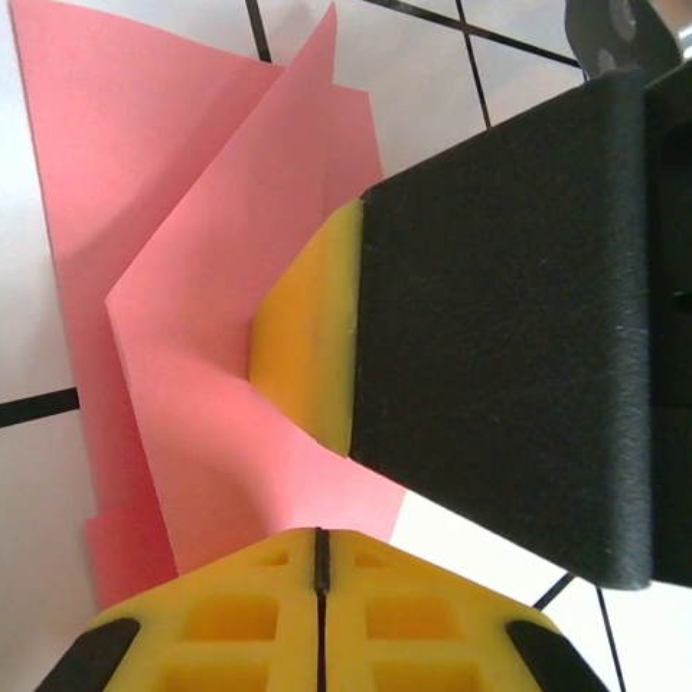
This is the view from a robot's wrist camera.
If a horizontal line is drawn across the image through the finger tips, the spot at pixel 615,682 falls below it.
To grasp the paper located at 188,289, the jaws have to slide left.
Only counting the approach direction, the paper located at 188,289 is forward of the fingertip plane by 4.4 cm.
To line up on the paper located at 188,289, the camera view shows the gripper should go up.
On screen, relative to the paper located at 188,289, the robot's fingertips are lower.
